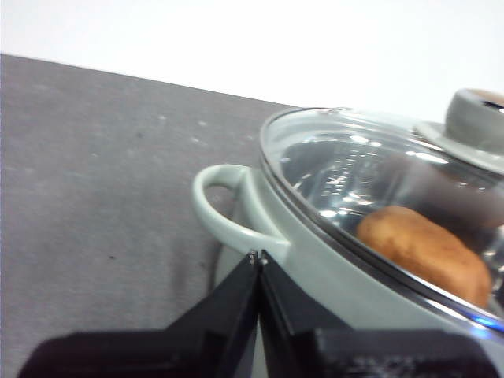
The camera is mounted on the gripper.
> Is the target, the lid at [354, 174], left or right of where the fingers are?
right
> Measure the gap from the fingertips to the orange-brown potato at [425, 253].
around 0.15 m
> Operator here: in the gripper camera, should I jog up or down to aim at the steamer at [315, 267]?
down
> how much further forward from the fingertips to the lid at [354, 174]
around 0.18 m
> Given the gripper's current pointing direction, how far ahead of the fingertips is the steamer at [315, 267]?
around 0.02 m
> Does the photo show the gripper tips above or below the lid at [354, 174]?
below
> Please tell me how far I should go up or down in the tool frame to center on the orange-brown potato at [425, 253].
down: 0.05 m
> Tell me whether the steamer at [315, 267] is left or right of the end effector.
right
